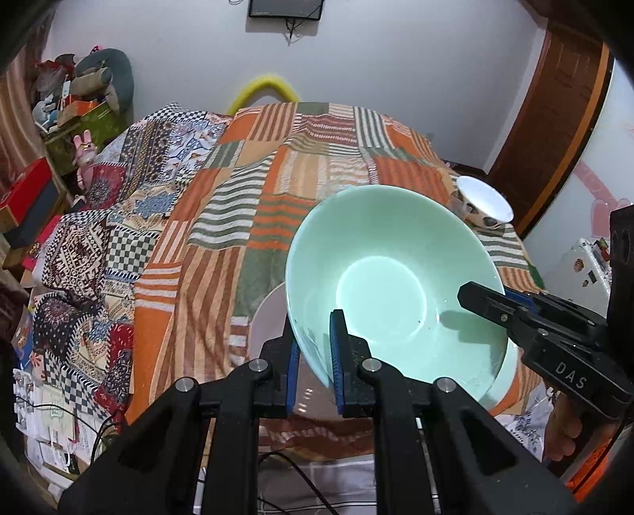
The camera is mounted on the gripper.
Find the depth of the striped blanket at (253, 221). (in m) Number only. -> 0.35
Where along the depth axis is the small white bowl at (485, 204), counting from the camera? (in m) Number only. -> 0.44
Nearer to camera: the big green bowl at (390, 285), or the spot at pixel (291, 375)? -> spot at pixel (291, 375)
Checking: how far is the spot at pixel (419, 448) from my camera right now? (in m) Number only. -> 0.04
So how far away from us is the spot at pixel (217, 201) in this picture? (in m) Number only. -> 0.39
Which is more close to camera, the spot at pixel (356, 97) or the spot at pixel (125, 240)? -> spot at pixel (125, 240)
